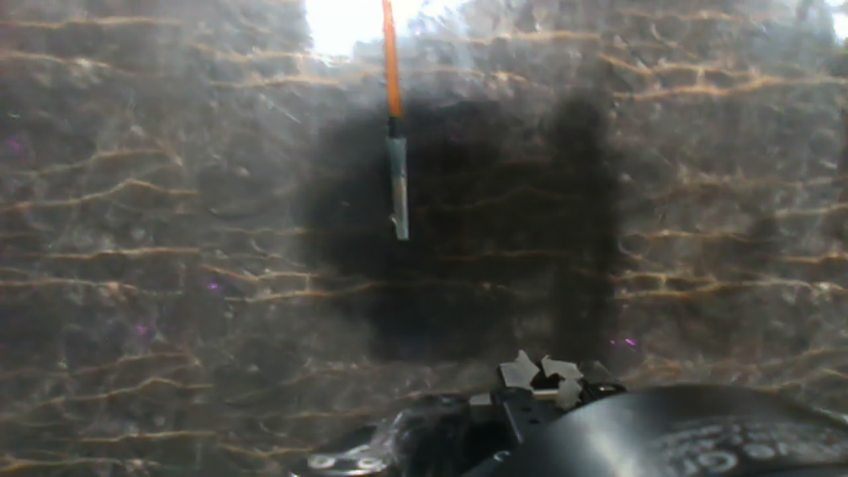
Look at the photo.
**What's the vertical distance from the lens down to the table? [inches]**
15.6 inches.

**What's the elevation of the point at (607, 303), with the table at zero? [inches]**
0.0 inches.

